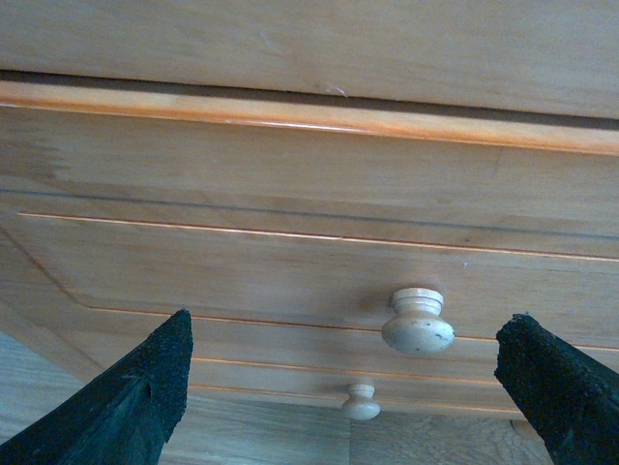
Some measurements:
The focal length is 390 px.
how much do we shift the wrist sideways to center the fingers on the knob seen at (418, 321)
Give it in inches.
right: 1 in

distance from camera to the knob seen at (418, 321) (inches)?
around 5 in

